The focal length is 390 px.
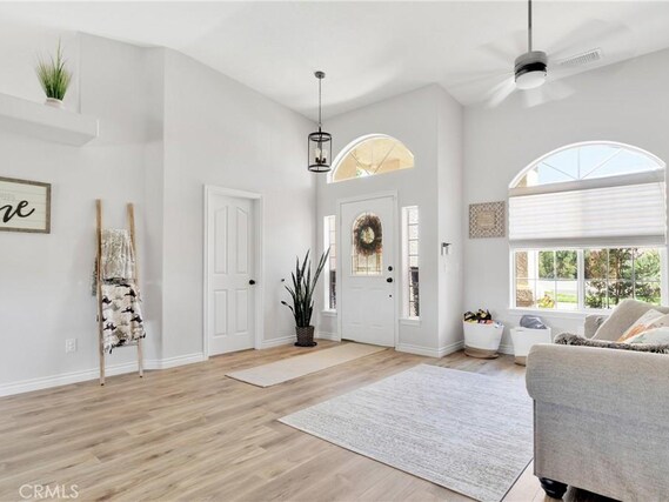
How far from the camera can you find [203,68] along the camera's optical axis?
444cm

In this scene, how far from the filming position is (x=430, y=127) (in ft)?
15.8

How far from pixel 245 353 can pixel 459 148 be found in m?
3.81

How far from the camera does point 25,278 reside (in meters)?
3.31

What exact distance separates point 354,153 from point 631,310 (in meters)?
3.84

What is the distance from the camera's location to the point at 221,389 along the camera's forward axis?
11.0 feet

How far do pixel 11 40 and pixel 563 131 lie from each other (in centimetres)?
571

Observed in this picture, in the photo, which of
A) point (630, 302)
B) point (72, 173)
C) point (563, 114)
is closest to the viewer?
point (630, 302)

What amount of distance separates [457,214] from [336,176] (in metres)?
1.81

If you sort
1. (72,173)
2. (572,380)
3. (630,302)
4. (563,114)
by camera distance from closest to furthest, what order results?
(572,380) < (630,302) < (72,173) < (563,114)

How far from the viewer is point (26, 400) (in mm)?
3059

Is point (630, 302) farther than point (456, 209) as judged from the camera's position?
No

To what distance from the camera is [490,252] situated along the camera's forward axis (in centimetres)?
505

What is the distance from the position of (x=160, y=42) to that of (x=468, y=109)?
384 cm

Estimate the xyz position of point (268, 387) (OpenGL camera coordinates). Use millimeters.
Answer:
(-585, -1204, -3434)

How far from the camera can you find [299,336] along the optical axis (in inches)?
206

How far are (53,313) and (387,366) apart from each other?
3.29 metres

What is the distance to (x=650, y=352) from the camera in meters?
1.73

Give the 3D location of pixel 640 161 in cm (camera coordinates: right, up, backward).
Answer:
(316, 93, -419)

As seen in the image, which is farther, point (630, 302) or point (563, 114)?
point (563, 114)

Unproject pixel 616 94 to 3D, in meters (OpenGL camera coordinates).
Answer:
(2.98, 1.65, -4.26)

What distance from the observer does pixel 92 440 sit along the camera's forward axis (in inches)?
93.0

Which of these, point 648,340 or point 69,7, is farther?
point 69,7
